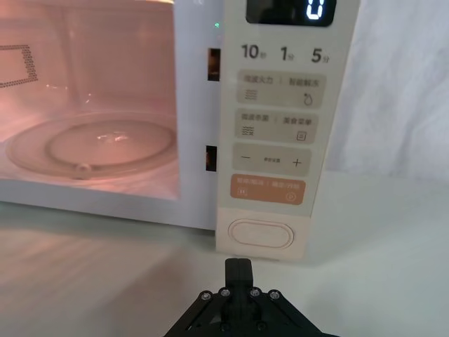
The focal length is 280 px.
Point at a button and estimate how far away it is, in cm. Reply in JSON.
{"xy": [259, 233], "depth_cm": 24.4}
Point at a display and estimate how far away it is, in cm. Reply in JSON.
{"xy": [316, 13], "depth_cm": 16.4}
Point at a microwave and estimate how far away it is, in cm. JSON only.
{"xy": [179, 112], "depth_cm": 20.7}
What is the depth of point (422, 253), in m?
0.294
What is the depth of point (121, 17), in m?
0.431
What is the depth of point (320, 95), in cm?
18.5
